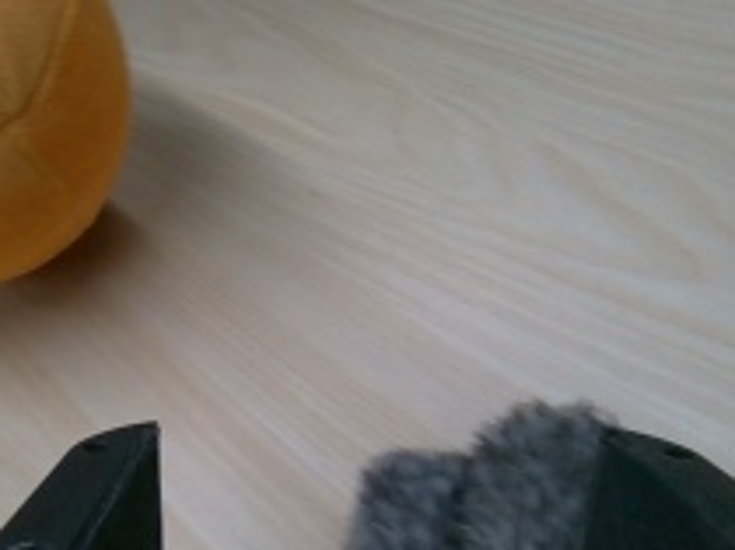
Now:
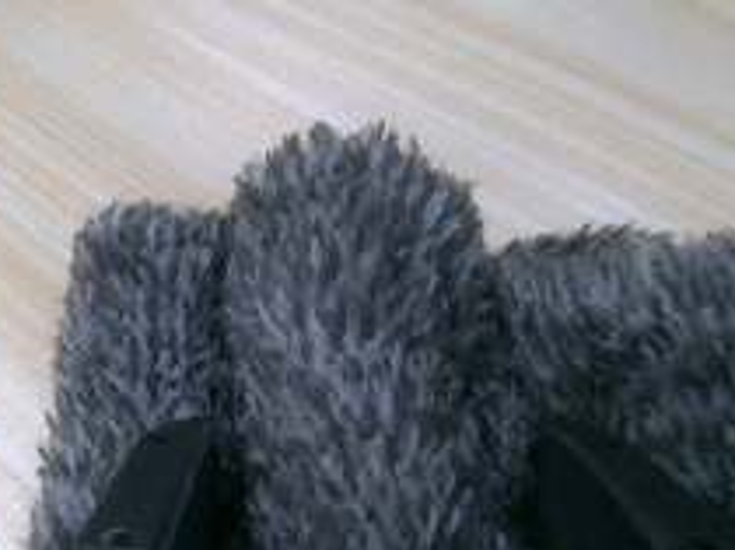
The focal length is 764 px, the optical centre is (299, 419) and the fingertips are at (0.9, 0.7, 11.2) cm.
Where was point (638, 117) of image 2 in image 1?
out of view
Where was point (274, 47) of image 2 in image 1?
[494, 333]
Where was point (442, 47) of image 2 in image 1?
[626, 331]
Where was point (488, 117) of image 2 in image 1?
[663, 385]
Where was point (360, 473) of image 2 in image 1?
out of view
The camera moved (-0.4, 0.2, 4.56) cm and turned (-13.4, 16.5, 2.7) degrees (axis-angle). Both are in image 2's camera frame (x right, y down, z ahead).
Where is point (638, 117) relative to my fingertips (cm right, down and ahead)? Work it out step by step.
Same point in image 1: out of view, so can't triangulate
Depth ≈ 13.3 cm
Right of the camera = (x - centre x) · depth / focal length = (638 - 299) · 13.3 / 764 = 5.9 cm
Down from the camera = (y - centre y) · depth / focal length = (117 - 419) · 13.3 / 764 = -5.3 cm
Offset = (right, down, depth) - fingertips = (5.9, -5.3, 13.3) - (0.9, 0.7, 11.2) = (5.0, -6.0, 2.1) cm
Between the fingers? no
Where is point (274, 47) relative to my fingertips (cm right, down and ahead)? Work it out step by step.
Same point in image 1: (494, 333)
Lens distortion: small
Corrected for the turn = (494, 333) rotated by (13.4, -16.5, -2.7) degrees = (265, 144)
Disparity in y = 144 - 47 = 97 px
Pixels from centre = 144 - 419 = -275 px
Depth = (focal length · move down - pixels from centre · move ahead) / disparity = (764 · 0.2 - (-275) · 4.56) / 97 = (152.8 - (-1254)) / 97 = 1406.8 / 97 = 14.5 cm
Right of the camera = (x - centre x) · depth / focal length = (274 - 299) · 14.5 / 764 = -0.5 cm
Down from the camera = (y - centre y) · depth / focal length = (47 - 419) · 14.5 / 764 = -7.1 cm
Offset = (right, down, depth) - fingertips = (-0.5, -7.1, 14.5) - (0.9, 0.7, 11.2) = (-1.4, -7.8, 3.3) cm
Between the fingers? no
